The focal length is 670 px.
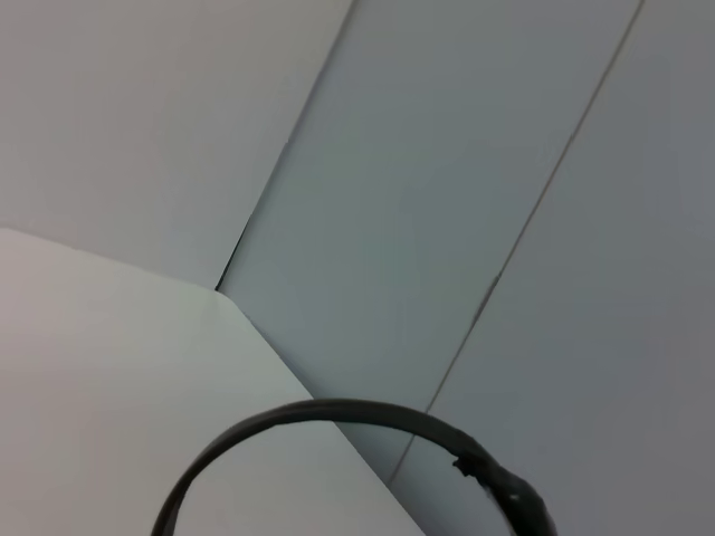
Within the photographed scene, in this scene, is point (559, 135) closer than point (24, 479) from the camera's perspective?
No

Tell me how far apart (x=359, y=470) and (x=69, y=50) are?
1.606 feet

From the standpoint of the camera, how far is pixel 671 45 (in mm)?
493

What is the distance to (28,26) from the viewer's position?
0.65m

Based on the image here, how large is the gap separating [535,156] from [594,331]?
6.21 inches

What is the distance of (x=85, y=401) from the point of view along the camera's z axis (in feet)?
1.54

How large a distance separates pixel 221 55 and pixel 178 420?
0.42 m

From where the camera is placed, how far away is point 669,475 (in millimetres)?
432

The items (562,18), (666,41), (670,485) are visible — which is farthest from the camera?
(562,18)

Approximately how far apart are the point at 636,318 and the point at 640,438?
80mm

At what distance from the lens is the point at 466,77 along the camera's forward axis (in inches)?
25.18

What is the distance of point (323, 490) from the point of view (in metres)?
0.52

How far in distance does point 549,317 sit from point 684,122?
0.17 meters

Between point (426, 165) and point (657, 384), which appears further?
point (426, 165)

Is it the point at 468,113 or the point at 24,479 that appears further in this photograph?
the point at 468,113

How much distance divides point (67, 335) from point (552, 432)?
0.39 m

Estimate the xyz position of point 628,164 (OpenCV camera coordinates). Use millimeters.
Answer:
(193, -77, 500)

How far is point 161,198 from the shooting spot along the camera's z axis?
780mm

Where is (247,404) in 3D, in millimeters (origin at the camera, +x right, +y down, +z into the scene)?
(-103, 119, 595)

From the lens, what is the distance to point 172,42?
2.348 feet

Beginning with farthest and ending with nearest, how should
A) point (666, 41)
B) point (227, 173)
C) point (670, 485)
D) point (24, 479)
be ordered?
point (227, 173), point (666, 41), point (670, 485), point (24, 479)

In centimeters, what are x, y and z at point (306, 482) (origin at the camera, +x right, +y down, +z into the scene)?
(-4.4, 16.1, 51.3)

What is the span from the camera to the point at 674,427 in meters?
0.44
